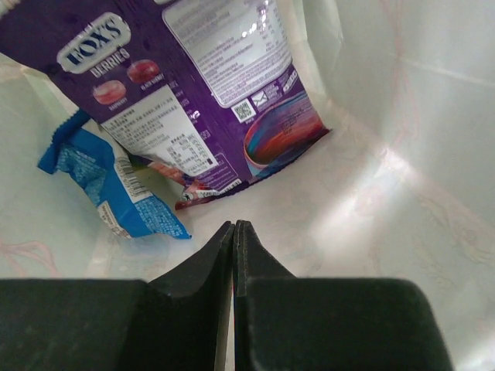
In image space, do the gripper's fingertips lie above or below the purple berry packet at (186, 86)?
below
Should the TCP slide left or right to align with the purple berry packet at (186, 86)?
left
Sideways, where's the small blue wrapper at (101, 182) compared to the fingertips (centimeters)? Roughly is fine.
left by 10
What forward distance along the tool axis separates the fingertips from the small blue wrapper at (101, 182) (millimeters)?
61
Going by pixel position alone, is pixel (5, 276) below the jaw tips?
yes
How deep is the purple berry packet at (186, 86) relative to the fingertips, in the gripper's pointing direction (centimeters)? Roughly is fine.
9
